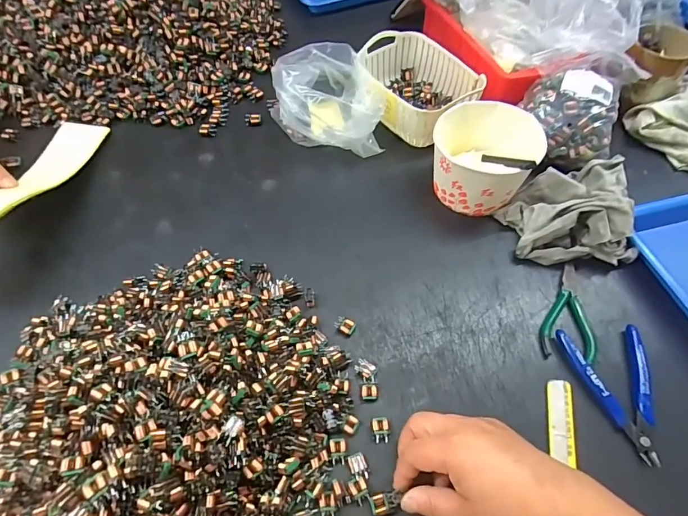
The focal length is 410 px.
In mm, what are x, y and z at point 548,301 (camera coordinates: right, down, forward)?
(214, 45, 428)

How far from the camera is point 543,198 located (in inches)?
18.86

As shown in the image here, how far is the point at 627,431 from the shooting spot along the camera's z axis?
0.353m

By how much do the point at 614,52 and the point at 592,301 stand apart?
30.4cm

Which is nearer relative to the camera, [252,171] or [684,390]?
[684,390]

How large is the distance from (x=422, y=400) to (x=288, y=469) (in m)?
0.133

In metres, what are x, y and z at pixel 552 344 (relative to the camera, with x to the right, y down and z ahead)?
(0.204, 0.084, 0.402)

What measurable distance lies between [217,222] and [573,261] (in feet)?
1.321

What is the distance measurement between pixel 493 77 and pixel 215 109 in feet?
1.261

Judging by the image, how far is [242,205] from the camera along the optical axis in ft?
1.656

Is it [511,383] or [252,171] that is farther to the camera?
[252,171]

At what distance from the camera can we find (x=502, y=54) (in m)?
0.545

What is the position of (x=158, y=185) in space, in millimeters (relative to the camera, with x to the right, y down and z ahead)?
(-233, -91, 516)

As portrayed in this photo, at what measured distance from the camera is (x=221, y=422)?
30.0 cm

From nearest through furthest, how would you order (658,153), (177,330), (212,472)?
(212,472) < (177,330) < (658,153)

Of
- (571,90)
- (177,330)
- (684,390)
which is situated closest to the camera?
(177,330)

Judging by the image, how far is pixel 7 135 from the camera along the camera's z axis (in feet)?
1.852

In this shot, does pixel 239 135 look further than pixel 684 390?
Yes

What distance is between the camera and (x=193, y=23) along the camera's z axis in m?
0.600

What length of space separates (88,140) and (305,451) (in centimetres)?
49.3

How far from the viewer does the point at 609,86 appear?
0.489 m

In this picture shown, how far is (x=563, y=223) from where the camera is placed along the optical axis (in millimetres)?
423

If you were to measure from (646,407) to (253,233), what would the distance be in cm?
42.0
